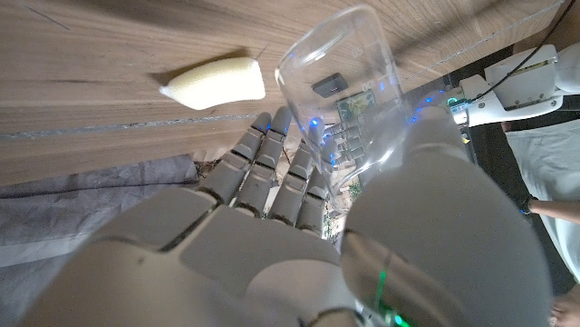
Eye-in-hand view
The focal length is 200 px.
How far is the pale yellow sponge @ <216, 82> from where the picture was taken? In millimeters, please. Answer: 217
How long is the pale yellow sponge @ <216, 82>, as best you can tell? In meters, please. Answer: 0.104
